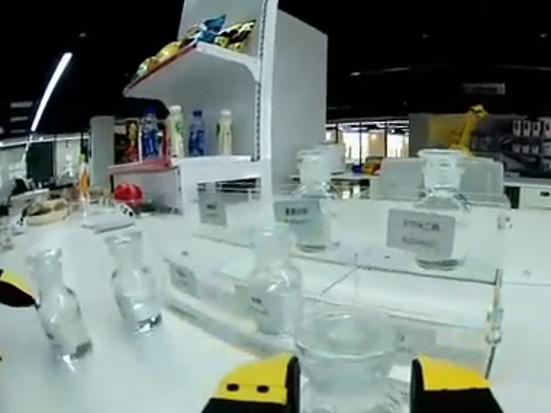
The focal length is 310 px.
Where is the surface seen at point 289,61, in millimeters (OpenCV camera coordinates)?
(76, -1538, 3017)

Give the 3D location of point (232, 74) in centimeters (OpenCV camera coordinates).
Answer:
(-18.4, -49.1, 108.2)

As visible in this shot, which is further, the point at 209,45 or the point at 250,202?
the point at 209,45

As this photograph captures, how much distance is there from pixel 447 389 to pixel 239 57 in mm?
1118

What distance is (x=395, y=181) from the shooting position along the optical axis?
100.9cm

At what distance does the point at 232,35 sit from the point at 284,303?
3.662 ft

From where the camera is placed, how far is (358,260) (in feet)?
0.749

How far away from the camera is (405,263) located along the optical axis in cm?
20.8

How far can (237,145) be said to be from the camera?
1.174 metres

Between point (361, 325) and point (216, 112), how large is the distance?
1237 mm

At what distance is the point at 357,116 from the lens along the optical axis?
5.072 meters

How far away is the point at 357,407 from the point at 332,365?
24 mm

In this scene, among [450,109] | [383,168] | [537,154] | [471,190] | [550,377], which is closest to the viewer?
[550,377]

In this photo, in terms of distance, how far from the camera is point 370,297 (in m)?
0.199

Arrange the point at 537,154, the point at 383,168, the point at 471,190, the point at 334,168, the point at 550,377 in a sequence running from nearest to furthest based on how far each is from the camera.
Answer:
the point at 550,377, the point at 471,190, the point at 383,168, the point at 334,168, the point at 537,154

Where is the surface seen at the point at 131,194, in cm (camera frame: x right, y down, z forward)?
(-46.4, -3.7, 89.6)

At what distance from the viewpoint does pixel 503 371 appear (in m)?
0.148

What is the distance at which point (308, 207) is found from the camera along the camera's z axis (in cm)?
25.7

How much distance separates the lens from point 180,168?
0.892 meters

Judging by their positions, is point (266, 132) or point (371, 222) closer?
point (371, 222)

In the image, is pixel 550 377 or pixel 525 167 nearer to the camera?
pixel 550 377

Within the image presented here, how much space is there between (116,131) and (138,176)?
652.3 cm

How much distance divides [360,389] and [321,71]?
3789 mm
